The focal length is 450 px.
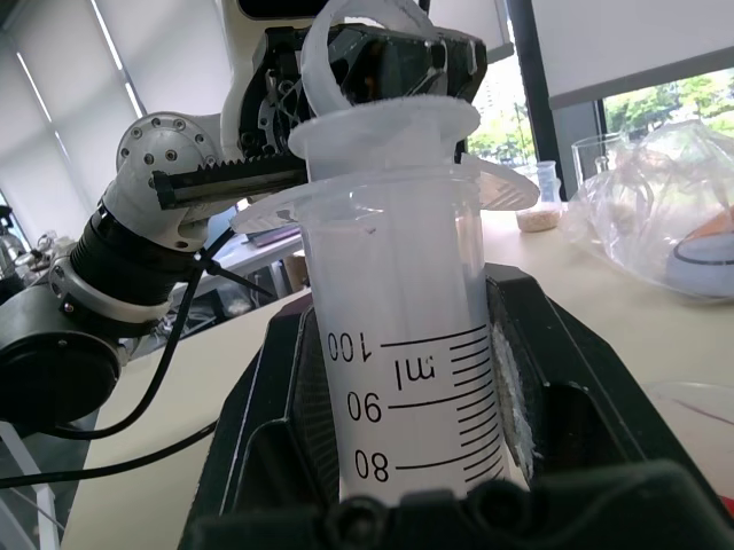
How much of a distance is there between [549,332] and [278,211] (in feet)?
0.163

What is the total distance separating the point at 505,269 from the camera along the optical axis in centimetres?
8.6

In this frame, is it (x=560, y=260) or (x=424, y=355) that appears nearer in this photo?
(x=424, y=355)

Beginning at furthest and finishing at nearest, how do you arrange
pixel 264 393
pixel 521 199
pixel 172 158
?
pixel 172 158
pixel 521 199
pixel 264 393

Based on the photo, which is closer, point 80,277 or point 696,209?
point 80,277

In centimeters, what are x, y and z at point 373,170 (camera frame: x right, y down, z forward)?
(0.2, -1.8, 7.9)

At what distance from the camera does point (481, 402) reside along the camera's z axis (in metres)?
0.080

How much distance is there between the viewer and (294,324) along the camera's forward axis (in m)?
0.081

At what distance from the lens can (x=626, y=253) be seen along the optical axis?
422mm

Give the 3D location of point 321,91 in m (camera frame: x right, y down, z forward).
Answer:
(-0.007, -0.035, 0.086)

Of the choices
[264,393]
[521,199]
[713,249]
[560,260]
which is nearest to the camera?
[264,393]

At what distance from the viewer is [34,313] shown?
248mm

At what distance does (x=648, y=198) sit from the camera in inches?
15.94

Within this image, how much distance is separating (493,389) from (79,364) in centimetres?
24.7

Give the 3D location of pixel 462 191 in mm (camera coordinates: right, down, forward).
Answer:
(18, -14, 79)

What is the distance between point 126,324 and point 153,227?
67mm

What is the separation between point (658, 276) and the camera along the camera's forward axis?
0.399 m

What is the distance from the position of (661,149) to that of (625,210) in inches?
2.33

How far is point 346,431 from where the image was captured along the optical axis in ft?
0.262

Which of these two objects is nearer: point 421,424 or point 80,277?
point 421,424

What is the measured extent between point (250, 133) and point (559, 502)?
0.560 ft

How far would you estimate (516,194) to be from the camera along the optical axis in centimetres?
9.1

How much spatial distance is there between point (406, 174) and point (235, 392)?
4.4 centimetres
